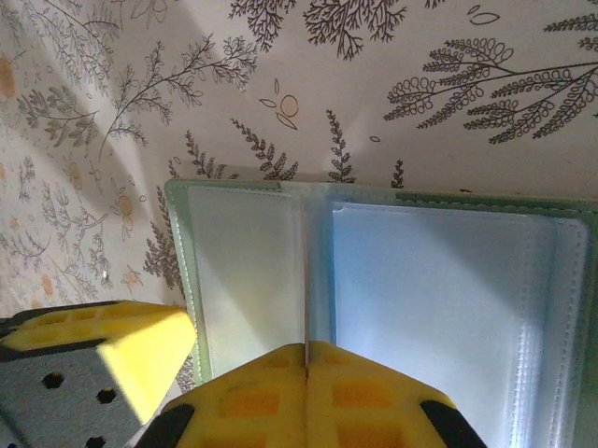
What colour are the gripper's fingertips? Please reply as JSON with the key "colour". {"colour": "yellow"}
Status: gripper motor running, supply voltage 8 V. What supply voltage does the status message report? The status message reports a supply voltage of 8 V.
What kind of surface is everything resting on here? It is a pale surface printed with dark leafy sprigs and branches.
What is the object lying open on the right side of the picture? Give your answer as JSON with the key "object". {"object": "an open wallet or card holder with clear plastic sleeves"}
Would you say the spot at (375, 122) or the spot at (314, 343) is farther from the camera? The spot at (375, 122)
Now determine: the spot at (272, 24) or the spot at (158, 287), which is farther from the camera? The spot at (158, 287)
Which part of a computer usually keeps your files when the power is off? The storage drive
